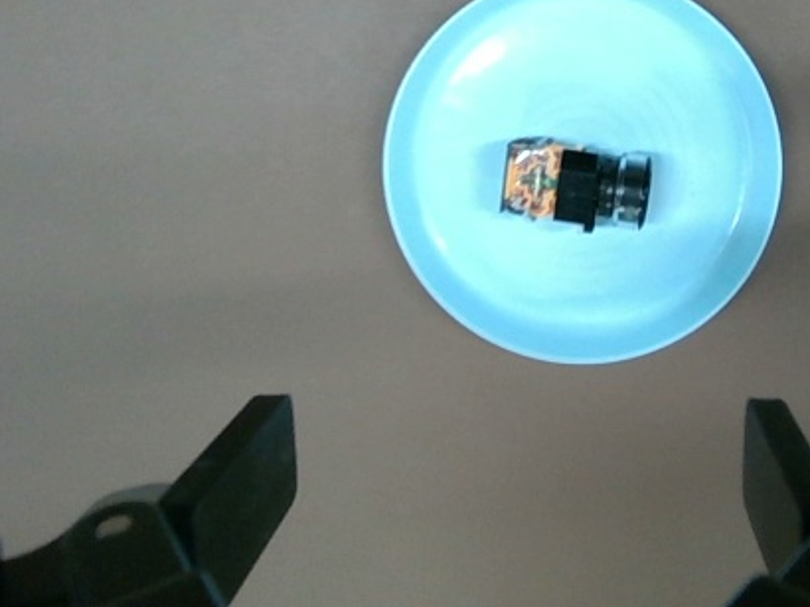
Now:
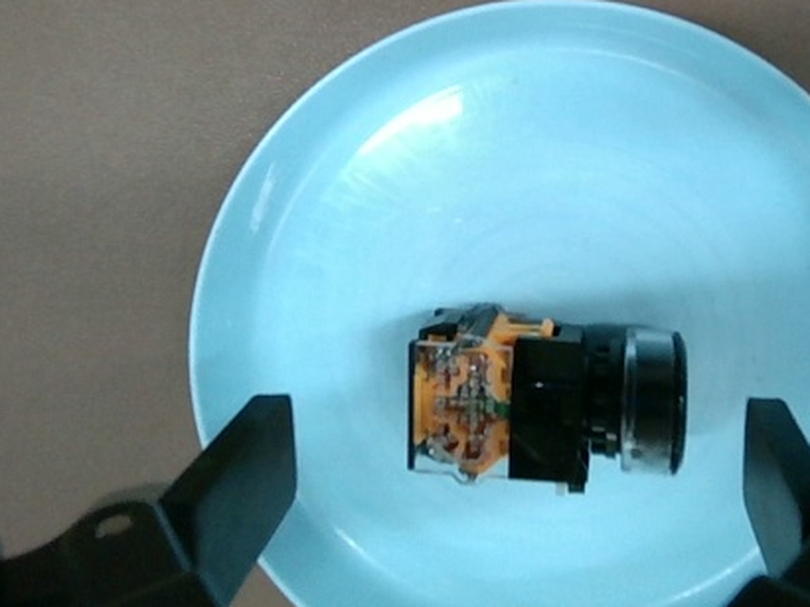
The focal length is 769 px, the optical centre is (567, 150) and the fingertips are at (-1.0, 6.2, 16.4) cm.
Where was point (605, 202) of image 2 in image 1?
[616, 85]
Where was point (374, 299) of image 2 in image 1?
[483, 129]
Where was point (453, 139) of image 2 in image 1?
[534, 45]
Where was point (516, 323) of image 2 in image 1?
[562, 145]
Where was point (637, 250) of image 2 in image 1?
[631, 112]
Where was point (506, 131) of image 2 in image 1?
[564, 42]
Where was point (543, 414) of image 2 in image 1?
[574, 189]
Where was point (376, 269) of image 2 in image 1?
[486, 113]
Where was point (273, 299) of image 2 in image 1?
[430, 125]
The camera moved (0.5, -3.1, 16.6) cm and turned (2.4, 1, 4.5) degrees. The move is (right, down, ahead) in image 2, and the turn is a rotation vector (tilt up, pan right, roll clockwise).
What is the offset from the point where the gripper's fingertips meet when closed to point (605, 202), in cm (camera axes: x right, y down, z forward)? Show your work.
Same point in image 1: (616, 85)
Lens distortion: small
Corrected for the turn = (616, 85) rotated by (-2.4, -1, -4.5) degrees = (598, 114)
Parallax in y = 114 - 202 = -88 px
Pixels from centre = 114 - 150 = -36 px
Depth = (focal length * move down - pixels from centre * move ahead) / parallax = (769 * (-3.1) - (-36) * 16.6) / (-88) = (-2383.9 - (-597.6)) / (-88) = -1786.3 / (-88) = 20.3 cm
Right of the camera = (x - centre x) * depth / focal length = (605 - 567) * 20.3 / 769 = 1.0 cm
Down from the camera = (y - centre y) * depth / focal length = (202 - 150) * 20.3 / 769 = 1.4 cm
Offset = (right, down, depth) - fingertips = (1.0, 1.4, 20.3) - (-1.0, 6.2, 16.4) = (2.0, -4.8, 3.9) cm
If I closed now, would that point be between the fingertips? no
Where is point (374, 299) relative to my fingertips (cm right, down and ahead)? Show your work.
Same point in image 1: (483, 129)
Lens distortion: small
Corrected for the turn = (483, 129) rotated by (-2.4, -1, -4.5) degrees = (469, 168)
Parallax in y = 168 - 299 = -131 px
Pixels from centre = 168 - 150 = 18 px
Depth = (focal length * move down - pixels from centre * move ahead) / parallax = (769 * (-3.1) - 18 * 16.6) / (-131) = (-2383.9 - 298.8) / (-131) = -2682.7 / (-131) = 20.5 cm
Right of the camera = (x - centre x) * depth / focal length = (374 - 567) * 20.5 / 769 = -5.1 cm
Down from the camera = (y - centre y) * depth / focal length = (299 - 150) * 20.5 / 769 = 4.0 cm
Offset = (right, down, depth) - fingertips = (-5.1, 4.0, 20.5) - (-1.0, 6.2, 16.4) = (-4.1, -2.2, 4.1) cm
If I closed now, would that point be between the fingertips? no
